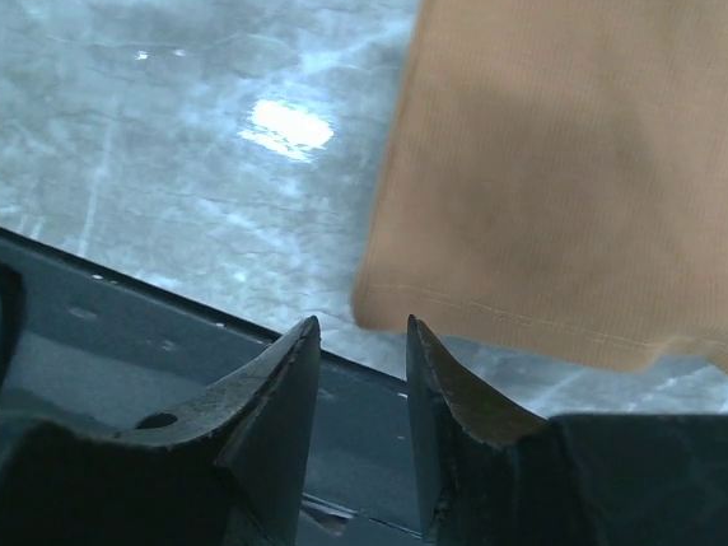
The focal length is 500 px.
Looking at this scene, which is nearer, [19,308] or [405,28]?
[405,28]

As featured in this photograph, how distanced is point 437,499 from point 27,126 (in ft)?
0.56

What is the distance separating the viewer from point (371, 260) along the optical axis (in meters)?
0.17

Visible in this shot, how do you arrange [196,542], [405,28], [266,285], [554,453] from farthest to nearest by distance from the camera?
1. [266,285]
2. [405,28]
3. [196,542]
4. [554,453]

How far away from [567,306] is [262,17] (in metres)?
0.13

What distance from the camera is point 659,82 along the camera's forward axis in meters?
0.14

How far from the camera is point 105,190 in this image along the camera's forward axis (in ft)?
0.56

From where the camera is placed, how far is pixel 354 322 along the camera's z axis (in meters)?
0.18

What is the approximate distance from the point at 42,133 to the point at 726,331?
0.766 feet

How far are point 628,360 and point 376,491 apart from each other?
0.366 ft

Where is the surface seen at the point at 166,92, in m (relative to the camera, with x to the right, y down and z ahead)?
(-0.061, -0.056, 0.155)

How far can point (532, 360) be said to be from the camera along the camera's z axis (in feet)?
0.58

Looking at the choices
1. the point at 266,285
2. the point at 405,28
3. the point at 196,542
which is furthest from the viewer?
the point at 266,285

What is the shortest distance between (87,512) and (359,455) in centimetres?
16.9

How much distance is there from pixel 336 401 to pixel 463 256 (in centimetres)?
7.6

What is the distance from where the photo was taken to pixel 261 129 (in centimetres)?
15.6

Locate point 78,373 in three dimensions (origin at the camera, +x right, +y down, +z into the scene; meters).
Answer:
(-0.113, 0.040, 0.200)

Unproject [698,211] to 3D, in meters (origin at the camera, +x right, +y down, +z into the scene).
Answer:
(0.102, -0.019, 0.149)

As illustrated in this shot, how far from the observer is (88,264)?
0.602 ft

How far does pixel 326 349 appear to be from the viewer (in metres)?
0.19

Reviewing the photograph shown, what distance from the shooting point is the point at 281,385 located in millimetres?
99

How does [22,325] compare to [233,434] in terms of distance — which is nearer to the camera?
[233,434]

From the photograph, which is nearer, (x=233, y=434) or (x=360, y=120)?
(x=233, y=434)
